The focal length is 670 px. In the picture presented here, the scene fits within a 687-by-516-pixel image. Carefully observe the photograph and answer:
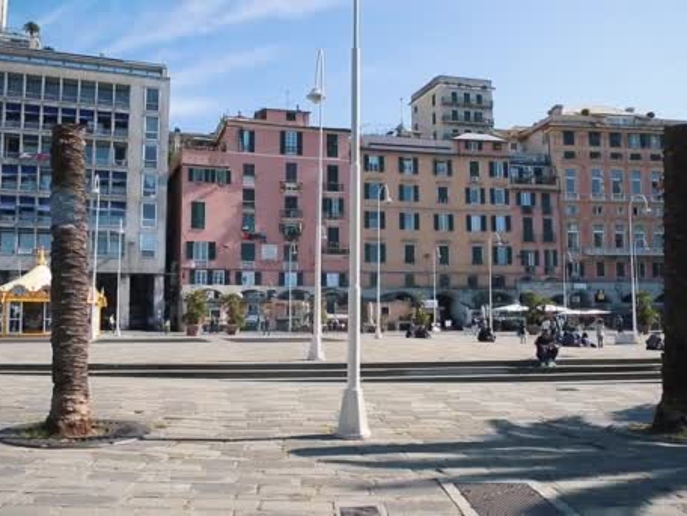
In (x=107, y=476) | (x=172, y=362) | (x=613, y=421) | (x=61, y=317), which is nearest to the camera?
(x=107, y=476)

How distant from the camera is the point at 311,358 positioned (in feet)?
64.3

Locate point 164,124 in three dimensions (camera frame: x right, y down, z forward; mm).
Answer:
(-15523, -11589, 57895)

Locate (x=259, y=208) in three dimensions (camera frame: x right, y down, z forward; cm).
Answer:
(-727, -426, 5795)

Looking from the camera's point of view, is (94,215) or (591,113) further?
(591,113)

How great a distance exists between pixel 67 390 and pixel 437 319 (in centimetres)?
5359

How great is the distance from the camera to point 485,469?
7417mm

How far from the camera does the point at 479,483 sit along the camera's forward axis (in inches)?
268

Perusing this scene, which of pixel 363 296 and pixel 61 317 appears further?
pixel 363 296

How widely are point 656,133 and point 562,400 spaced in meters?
62.6

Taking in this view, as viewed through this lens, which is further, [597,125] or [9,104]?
[597,125]

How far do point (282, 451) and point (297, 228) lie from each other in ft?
166

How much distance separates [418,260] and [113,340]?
110 ft

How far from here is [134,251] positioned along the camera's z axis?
55.2 m

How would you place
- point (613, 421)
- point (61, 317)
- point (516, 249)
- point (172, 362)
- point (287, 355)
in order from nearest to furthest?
1. point (61, 317)
2. point (613, 421)
3. point (172, 362)
4. point (287, 355)
5. point (516, 249)

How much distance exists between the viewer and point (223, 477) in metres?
6.86

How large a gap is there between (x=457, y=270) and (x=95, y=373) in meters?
48.3

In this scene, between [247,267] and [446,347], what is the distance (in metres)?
32.6

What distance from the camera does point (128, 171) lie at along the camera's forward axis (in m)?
56.1

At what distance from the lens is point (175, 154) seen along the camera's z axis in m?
63.2

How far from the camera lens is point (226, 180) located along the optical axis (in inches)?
2237

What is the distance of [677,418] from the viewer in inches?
375

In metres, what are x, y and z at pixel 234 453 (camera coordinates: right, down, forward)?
(-1.32, 2.36, 8.05)
